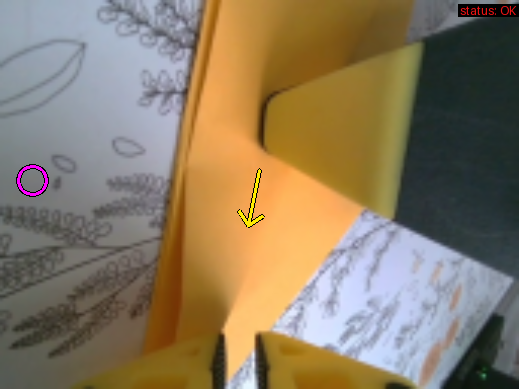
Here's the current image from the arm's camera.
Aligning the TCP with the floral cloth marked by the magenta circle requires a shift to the left.
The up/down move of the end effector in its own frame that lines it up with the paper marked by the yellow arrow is 1.0 inches up.
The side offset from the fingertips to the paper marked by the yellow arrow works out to 0.1 inches to the right.
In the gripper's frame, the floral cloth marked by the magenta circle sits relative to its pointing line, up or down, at 2.0 inches up.
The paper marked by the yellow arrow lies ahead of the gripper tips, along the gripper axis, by 0.9 inches.
